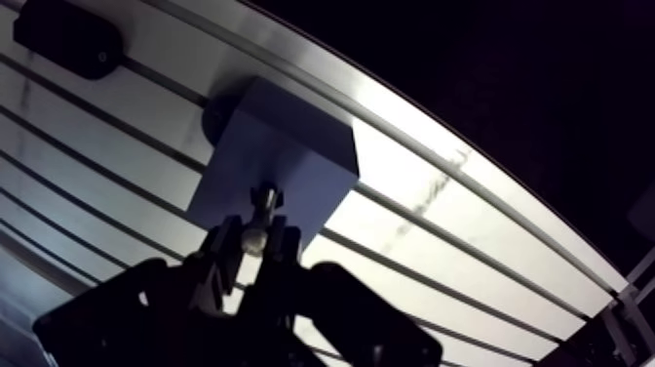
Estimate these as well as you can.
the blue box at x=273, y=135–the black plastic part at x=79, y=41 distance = 17cm
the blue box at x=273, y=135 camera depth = 19cm
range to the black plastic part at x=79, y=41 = 21cm
